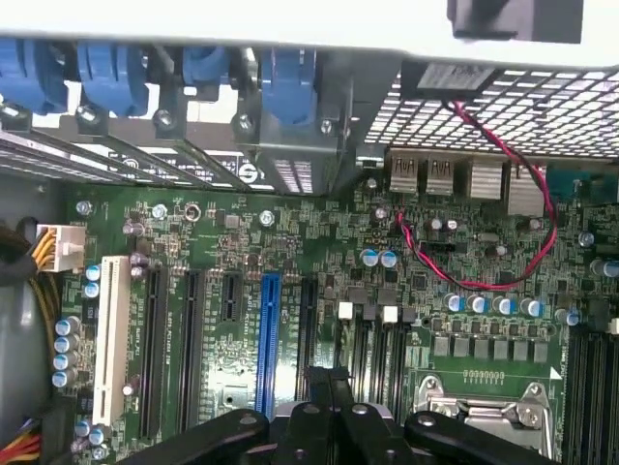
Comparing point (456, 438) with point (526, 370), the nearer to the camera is point (456, 438).
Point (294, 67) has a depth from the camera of 81 mm.
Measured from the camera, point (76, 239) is 199 mm away.
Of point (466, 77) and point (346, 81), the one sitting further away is point (346, 81).
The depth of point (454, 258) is 203 mm.
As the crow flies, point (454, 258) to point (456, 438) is 130 mm.
